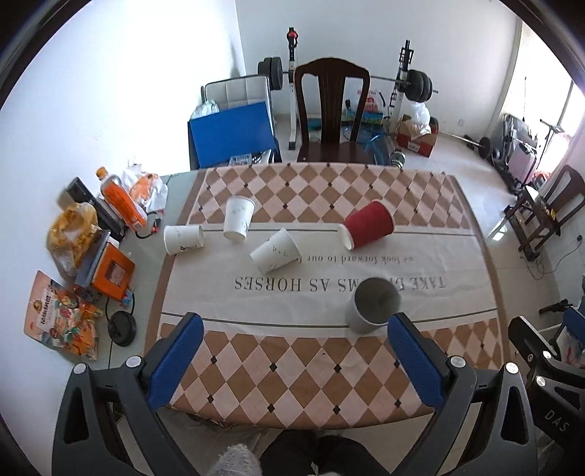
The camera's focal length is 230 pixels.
Pixel [231, 146] lies at roughly 44.3 in from the camera.
For the orange bottle located at [121, 196] versus the grey mug located at [373, 305], the deeper object is the orange bottle.
Going straight from the orange bottle located at [121, 196] to the grey mug located at [373, 305] covers 26.4 in.
The range from the camera to the red paper cup located at [369, 224] is 18.2 in.
Seen from the camera, pixel [384, 130] lies at a depth of 74.6 in.
Between the orange box located at [111, 273] and the dark wooden chair located at [331, 110], the one more in the foreground is the orange box.
